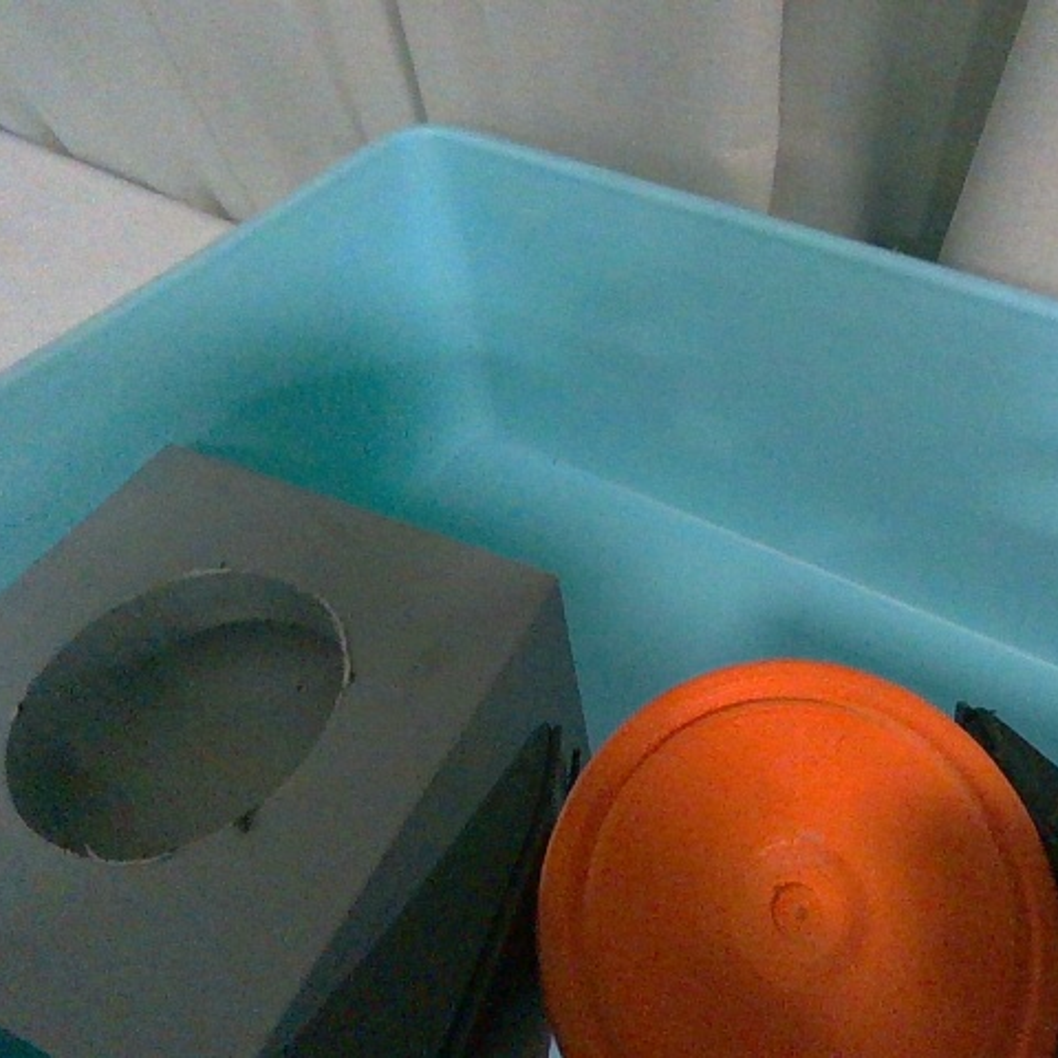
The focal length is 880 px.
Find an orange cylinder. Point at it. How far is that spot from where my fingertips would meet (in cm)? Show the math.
Where the fingertips would meet: pixel (722, 736), depth: about 10.0 cm
Orange cylinder: pixel (805, 876), depth: about 7.8 cm
Ahead = object depth - fingertip depth = 7.8 - 10.0 = -2.2 cm
Right of the fingertips: about 0.6 cm
Down from the fingertips: about 0.8 cm
Total distance = sqrt(ahead^2 + right^2 + down^2) = sqrt((-2.2)^2 + 0.6^2 + 0.8^2) = 2.4 cm
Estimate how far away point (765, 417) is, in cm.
24.0
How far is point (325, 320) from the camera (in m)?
0.227
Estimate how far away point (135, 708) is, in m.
0.147
